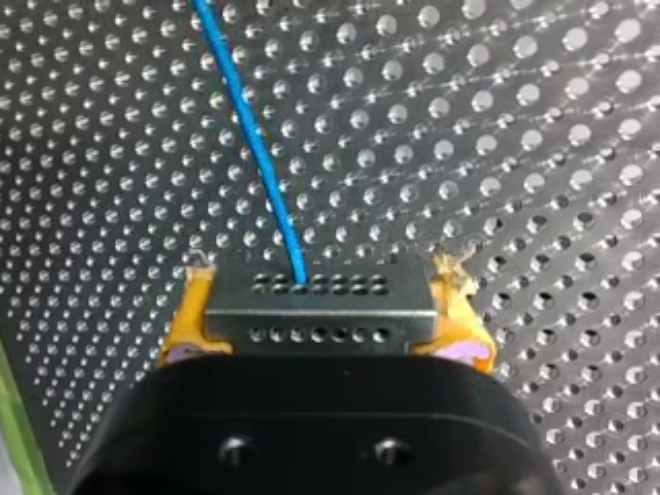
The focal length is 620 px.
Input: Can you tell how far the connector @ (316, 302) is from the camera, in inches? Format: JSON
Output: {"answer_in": 4.6}
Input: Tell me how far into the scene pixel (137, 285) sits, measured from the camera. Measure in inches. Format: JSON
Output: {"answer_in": 16.3}
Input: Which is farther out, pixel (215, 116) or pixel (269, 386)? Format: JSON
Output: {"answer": "pixel (215, 116)"}
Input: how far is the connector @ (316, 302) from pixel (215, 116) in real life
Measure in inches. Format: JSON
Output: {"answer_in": 9.8}
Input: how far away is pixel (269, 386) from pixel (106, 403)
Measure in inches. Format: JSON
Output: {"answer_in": 17.2}
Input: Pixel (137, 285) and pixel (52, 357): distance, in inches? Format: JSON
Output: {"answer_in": 4.8}
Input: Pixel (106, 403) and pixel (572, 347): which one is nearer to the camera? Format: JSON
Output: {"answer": "pixel (572, 347)"}
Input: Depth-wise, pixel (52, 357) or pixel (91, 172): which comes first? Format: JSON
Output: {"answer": "pixel (91, 172)"}
